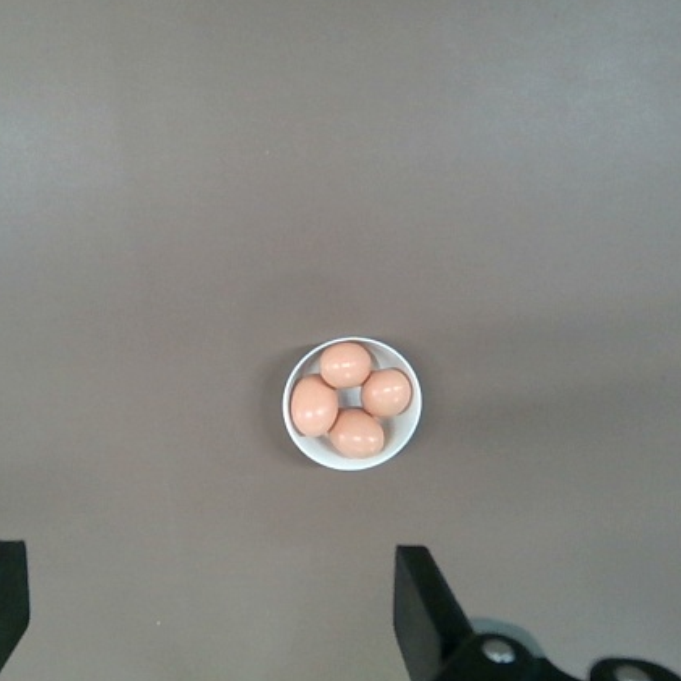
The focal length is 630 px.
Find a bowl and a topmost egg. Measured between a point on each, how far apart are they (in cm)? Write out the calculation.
Bowl: at (400, 426), depth ≈ 54.9 cm
Topmost egg: at (345, 364), depth ≈ 52.8 cm
Gap across the image ≈ 7.5 cm
Depth gap = 54.9 - 52.8 = 2.1 cm
Straight-line distance = √(gap across the image² + depth gap²) = √(7.5² + 2.1²) = 7.8 cm
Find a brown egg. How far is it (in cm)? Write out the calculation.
Location: (356, 437)
Edges: (330, 433), (382, 433)
Apparent size = 382 - 330 = 52 px
Real size ≈ 4.4 cm
Distance = focal length × real size / apparent size = 630 × 4.4 / 52 = 53.3 cm
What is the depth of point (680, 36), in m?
0.53
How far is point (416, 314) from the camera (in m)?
0.57
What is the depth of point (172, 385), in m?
0.58
